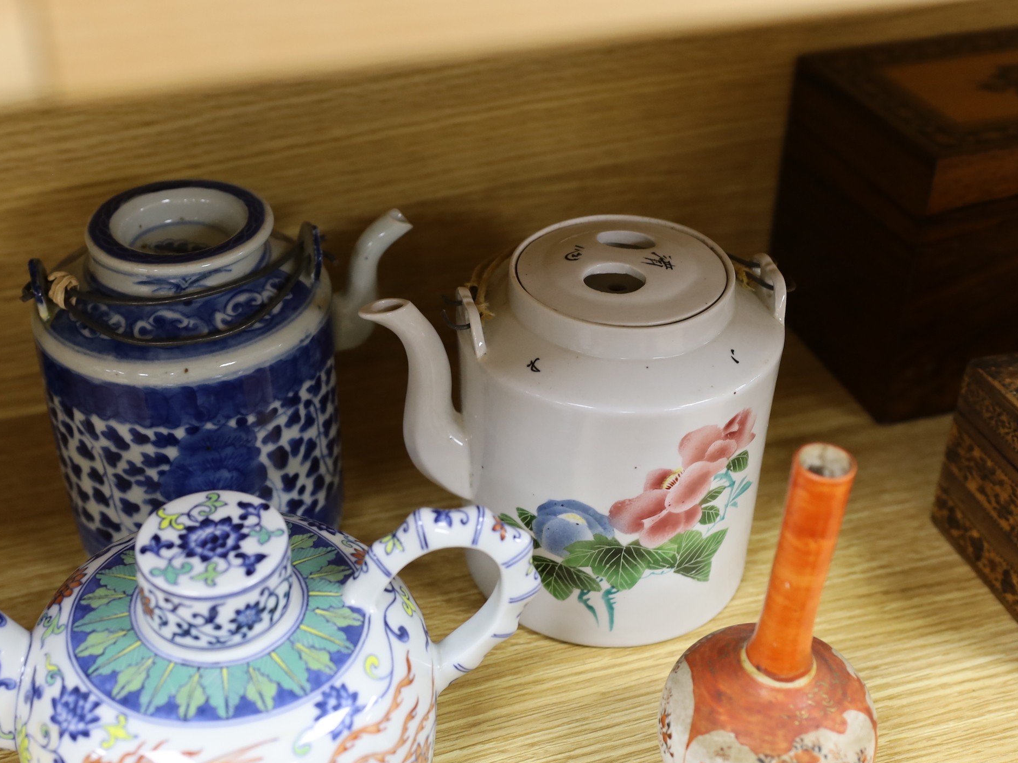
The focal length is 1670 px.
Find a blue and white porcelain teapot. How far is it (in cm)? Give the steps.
Location: (198, 355)
Endpoints: (82, 538), (304, 225)
Apparent size = √((304 - 82)² + (538 - 225)²) = 384 px
Actual size ≈ 15.7 cm
Distance = focal length · actual size / apparent size = 1670 · 15.7 / 384 = 68.3 cm
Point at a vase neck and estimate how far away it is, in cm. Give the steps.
Location: (802, 561)
Endpoints: (774, 678), (830, 446)
Apparent size = √((830 - 774)² + (678 - 446)²) = 239 px
Actual size ≈ 8.0 cm
Distance = focal length · actual size / apparent size = 1670 · 8.0 / 239 = 55.9 cm
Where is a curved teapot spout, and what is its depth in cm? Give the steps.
Location: (428, 397)
Endpoints: (398, 299), (458, 495)
Apparent size = √((458 - 398)² + (495 - 299)²) = 205 px
Actual size ≈ 8.4 cm
Distance = focal length · actual size / apparent size = 1670 · 8.4 / 205 = 68.4 cm
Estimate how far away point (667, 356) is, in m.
0.640
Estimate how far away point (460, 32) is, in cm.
78.2
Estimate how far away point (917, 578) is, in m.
0.732
